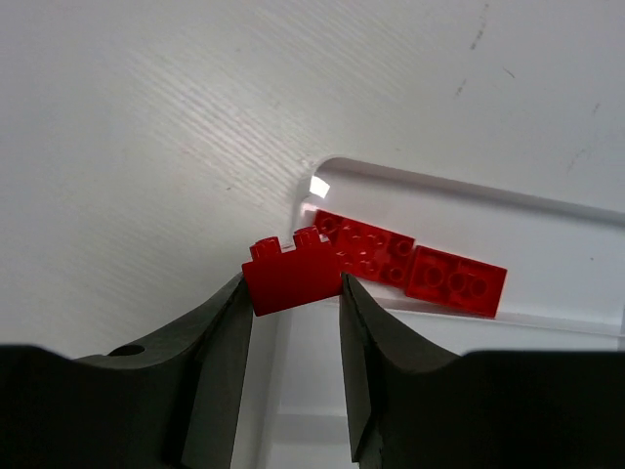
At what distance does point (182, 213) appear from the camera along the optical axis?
0.223 metres

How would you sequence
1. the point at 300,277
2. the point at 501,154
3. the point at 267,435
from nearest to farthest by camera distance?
the point at 300,277, the point at 267,435, the point at 501,154

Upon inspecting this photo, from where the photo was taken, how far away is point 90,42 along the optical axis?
0.208m

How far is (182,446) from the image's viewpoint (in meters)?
0.070

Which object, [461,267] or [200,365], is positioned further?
[461,267]

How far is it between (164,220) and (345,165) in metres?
0.113

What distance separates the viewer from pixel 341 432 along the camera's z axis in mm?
244

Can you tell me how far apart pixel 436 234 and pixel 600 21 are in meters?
0.197

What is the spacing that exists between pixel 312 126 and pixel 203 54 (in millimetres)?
75

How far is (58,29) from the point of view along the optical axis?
205 millimetres

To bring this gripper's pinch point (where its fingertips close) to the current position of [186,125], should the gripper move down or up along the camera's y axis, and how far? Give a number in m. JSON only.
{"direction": "up", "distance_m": 0.083}

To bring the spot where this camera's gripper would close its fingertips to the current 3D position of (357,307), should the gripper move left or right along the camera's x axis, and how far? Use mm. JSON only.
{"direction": "right", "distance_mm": 19}

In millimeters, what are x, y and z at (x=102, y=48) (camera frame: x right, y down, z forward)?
(-117, -106, 210)

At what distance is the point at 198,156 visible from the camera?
0.223 metres

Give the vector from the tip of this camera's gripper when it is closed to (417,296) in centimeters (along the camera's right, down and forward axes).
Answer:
(6.8, 1.7, 7.6)

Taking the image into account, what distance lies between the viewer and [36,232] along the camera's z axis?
0.209 m

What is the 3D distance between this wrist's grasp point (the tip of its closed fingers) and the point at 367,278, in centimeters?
8.4

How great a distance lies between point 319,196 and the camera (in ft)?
0.772

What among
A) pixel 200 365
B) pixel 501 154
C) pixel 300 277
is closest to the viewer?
pixel 200 365

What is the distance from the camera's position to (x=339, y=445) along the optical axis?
244 millimetres

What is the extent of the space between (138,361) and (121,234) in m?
0.173

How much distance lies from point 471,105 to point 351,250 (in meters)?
0.132

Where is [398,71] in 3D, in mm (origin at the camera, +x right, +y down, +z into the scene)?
(55, -108, 244)

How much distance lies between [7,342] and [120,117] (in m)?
0.139

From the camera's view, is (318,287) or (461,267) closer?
(318,287)

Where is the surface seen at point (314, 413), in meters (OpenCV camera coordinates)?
(0.001, 0.110, 0.242)

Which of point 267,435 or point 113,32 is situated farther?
point 267,435
